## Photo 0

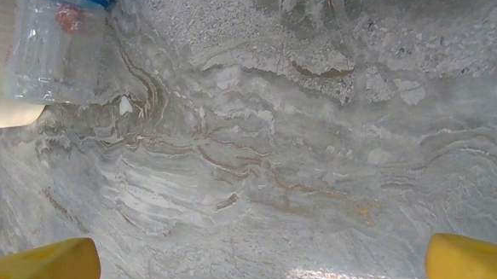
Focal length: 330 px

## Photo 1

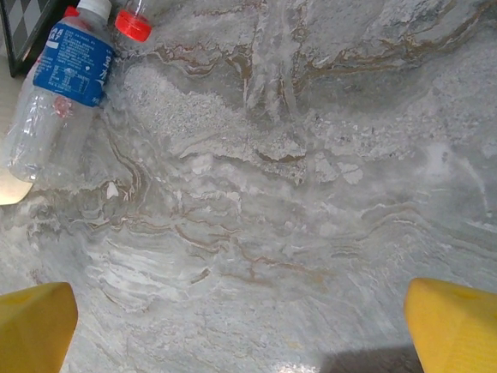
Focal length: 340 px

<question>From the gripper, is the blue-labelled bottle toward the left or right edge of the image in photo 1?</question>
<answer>left</answer>
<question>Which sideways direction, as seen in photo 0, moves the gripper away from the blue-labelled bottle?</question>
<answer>right</answer>
